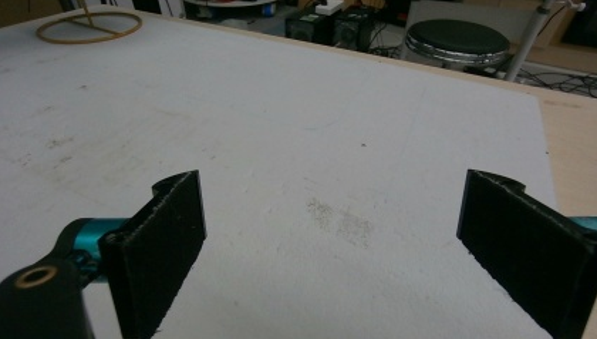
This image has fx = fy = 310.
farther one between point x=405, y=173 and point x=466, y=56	point x=466, y=56
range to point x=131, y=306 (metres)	0.06
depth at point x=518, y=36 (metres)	1.49
